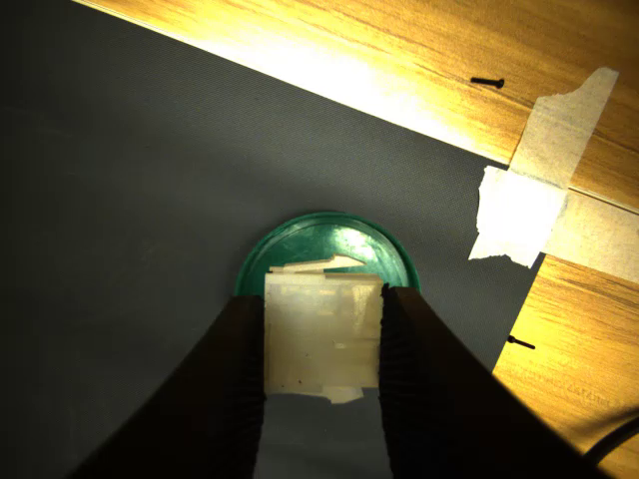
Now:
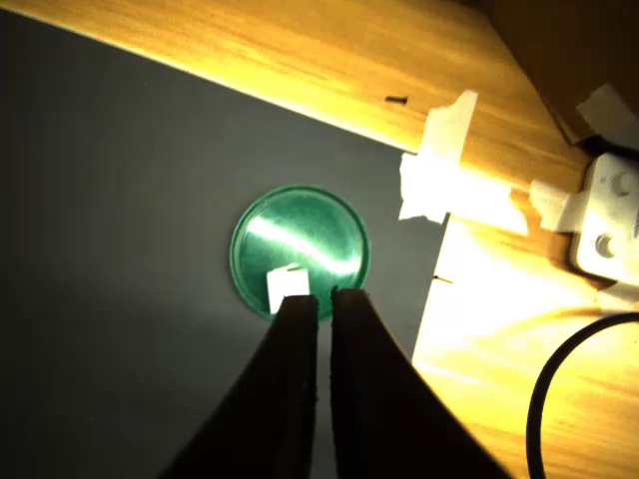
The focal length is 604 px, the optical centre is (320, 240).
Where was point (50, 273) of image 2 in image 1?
[56, 280]
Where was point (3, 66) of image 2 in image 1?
out of view
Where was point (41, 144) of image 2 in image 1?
[36, 112]
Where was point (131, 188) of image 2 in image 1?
[153, 172]
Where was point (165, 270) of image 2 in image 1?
[197, 281]
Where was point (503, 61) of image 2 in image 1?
out of view
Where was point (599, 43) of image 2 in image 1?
out of view
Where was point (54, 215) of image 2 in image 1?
[57, 206]
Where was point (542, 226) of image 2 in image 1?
out of view
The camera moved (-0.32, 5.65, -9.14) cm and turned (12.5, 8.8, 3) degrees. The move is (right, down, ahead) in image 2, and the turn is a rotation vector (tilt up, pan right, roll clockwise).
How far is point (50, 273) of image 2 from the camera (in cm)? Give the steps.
In image 1: (56, 280)
Lens distortion: small
With the camera's turn undone = (56, 280) rotated by (-12.5, -8.8, -3) degrees = (-72, 445)
Parallax in y = 445 - 273 = 172 px
Pixels from centre = 445 - 240 = 205 px
Depth = (focal length · move down - pixels from centre · move ahead) / parallax = (604 · 5.65 - 205 · (-9.14)) / 172 = (3412.6 - (-1873.7)) / 172 = 5286.3 / 172 = 30.7 cm
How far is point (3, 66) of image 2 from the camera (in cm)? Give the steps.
In image 1: out of view, so can't triangulate
Depth by eye ≈ 30.8 cm
